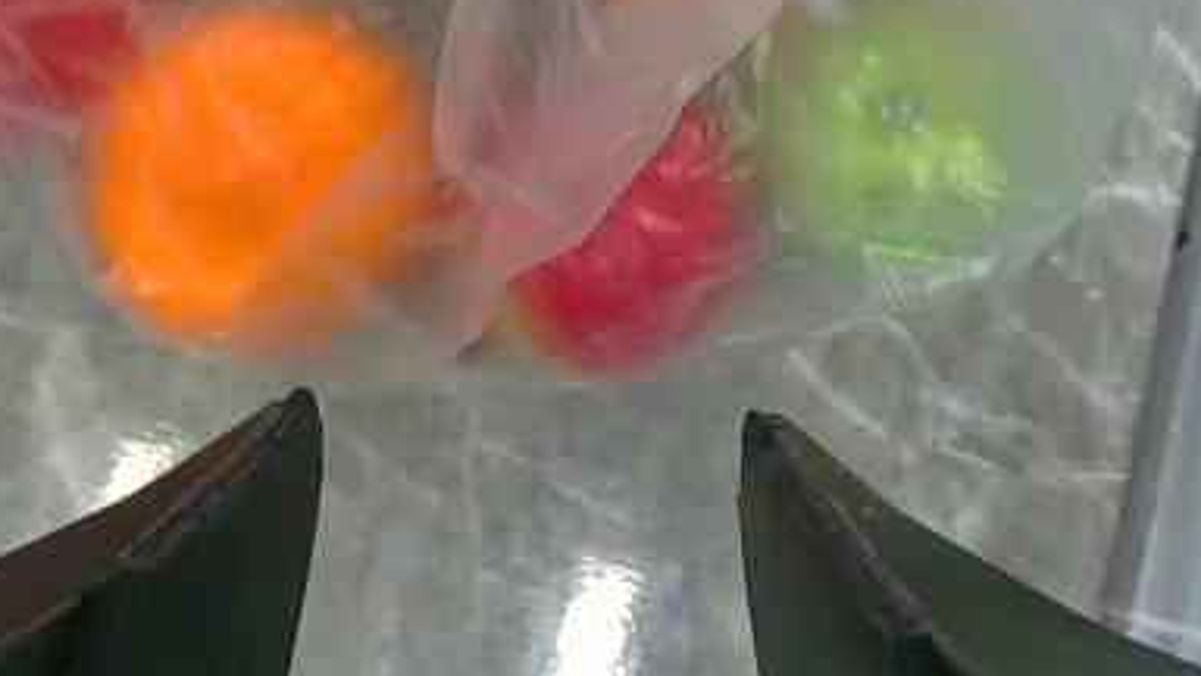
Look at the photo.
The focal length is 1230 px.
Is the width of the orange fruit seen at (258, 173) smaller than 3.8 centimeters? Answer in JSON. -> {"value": false}
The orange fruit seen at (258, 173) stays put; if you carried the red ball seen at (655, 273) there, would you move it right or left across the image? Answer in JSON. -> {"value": "left"}
